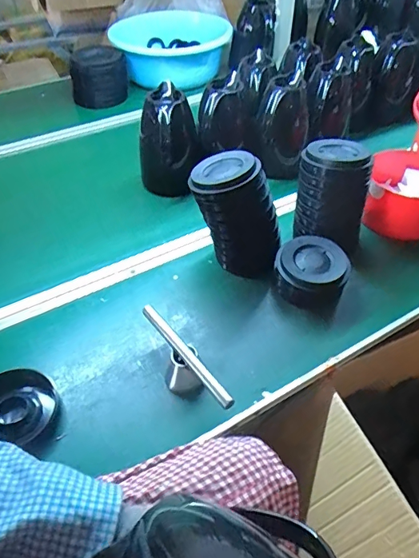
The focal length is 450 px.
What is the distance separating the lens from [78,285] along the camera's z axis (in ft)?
2.595

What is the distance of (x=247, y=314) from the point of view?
759mm

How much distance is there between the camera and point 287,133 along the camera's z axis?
3.315 feet

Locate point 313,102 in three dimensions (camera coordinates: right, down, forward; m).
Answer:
(0.234, -0.395, 0.997)

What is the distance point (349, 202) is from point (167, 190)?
1.387 ft

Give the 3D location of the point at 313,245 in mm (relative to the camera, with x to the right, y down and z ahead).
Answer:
(181, -58, 779)

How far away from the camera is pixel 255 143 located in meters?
1.012

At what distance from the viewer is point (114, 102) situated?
1.343m

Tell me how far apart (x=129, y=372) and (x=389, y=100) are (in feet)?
3.328

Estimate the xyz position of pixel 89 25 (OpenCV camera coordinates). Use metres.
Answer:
(-0.656, -1.394, 2.446)

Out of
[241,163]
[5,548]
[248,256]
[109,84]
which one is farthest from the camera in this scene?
[109,84]

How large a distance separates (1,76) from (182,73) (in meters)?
0.823

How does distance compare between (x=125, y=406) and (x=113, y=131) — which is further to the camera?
(x=113, y=131)

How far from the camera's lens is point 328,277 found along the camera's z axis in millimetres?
739

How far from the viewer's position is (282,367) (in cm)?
67.7

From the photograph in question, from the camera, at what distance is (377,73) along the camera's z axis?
1.143 m

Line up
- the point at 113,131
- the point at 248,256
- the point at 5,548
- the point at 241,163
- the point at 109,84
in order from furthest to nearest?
the point at 109,84 > the point at 113,131 > the point at 248,256 > the point at 241,163 > the point at 5,548

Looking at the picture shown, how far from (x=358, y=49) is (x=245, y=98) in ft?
1.292

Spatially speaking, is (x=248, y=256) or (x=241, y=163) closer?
(x=241, y=163)

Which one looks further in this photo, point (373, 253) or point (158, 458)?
point (373, 253)

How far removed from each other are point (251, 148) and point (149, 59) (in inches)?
16.90

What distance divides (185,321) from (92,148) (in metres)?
0.588

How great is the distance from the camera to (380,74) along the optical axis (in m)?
1.151
